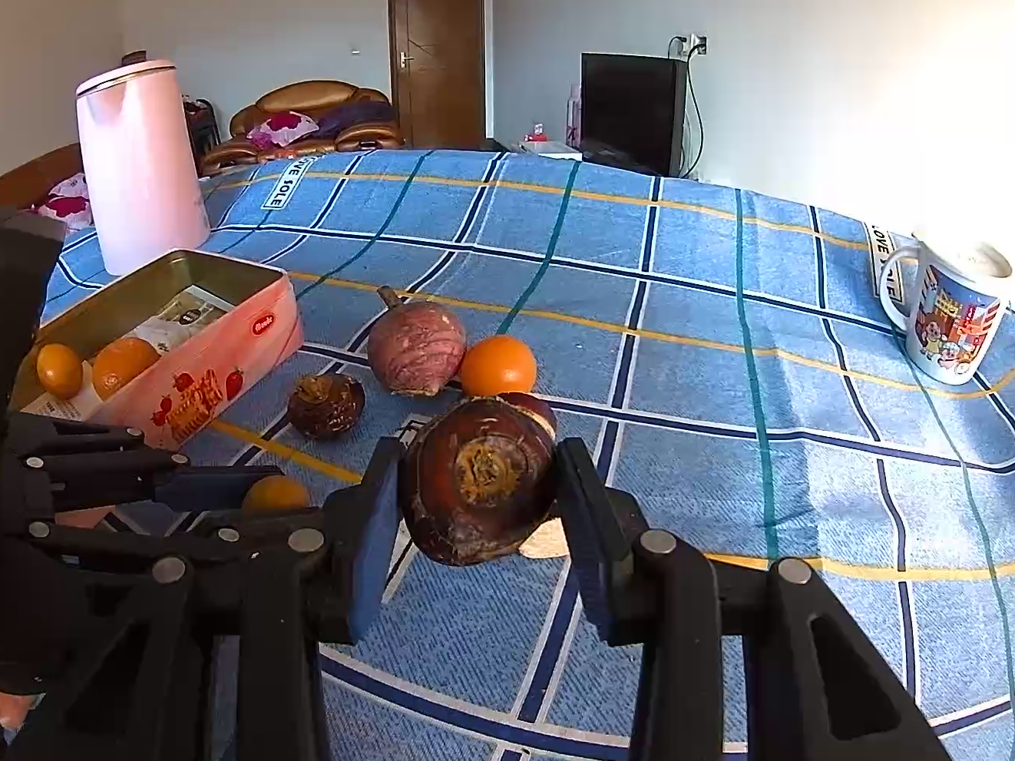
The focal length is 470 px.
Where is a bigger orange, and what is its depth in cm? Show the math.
Pixel: (499, 366)
Edge pixels: (461, 369), (535, 361)
Apparent size = √((535 - 461)² + (369 - 361)²) = 74 px
Real size ≈ 3.6 cm
Distance from the camera = focal length · real size / apparent size = 470 · 3.6 / 74 = 22.9 cm
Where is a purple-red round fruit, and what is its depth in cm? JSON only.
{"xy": [477, 480], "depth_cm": 10.4}
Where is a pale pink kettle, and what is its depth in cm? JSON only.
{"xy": [140, 172], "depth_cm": 36.2}
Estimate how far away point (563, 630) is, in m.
0.134
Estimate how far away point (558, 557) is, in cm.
16.1
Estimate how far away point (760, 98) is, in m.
1.131
